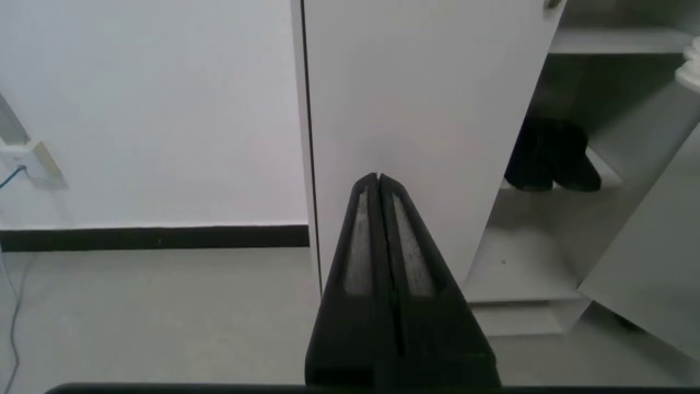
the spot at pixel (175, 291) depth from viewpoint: 83.8 cm
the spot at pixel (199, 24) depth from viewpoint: 59.4 cm
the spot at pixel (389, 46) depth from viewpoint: 35.3 cm
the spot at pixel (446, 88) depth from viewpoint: 38.7 cm
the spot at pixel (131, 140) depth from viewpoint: 72.8 cm
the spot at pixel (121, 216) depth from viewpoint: 85.2 cm
